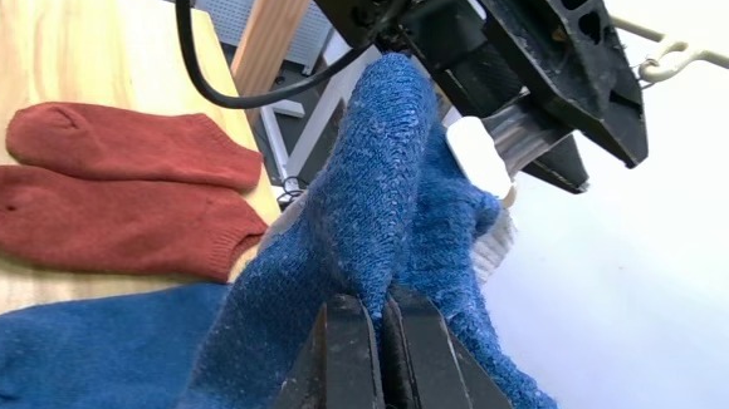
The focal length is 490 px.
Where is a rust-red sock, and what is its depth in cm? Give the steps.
Position in the image: (73, 139)
Endpoints: (6, 134), (260, 157)
Apparent size = sqrt((260 - 6)^2 + (157 - 134)^2) = 255 px
Real size: about 19.6 cm
Distance from the camera = focal length * real size / apparent size = 490 * 19.6 / 255 = 37.7 cm
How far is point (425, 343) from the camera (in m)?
0.07
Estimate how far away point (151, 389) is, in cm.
29.0
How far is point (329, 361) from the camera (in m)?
0.07
